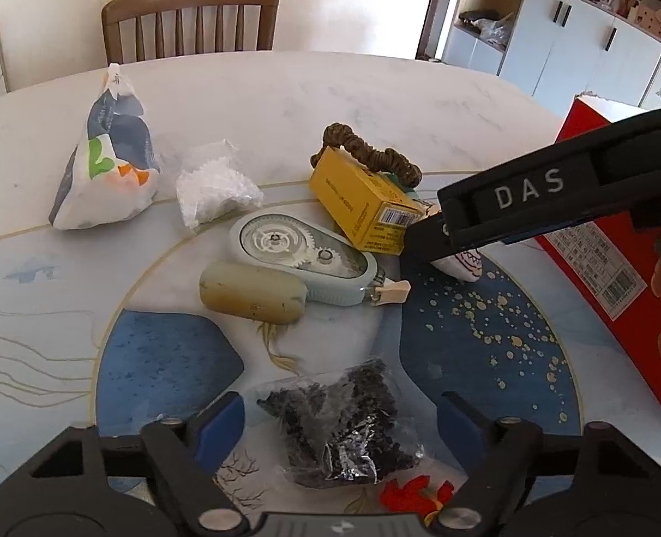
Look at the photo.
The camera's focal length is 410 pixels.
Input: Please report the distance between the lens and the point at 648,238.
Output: 189 millimetres
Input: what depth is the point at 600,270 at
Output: 226 millimetres
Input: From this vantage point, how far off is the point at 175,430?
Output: 94 millimetres
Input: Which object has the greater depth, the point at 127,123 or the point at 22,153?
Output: the point at 22,153
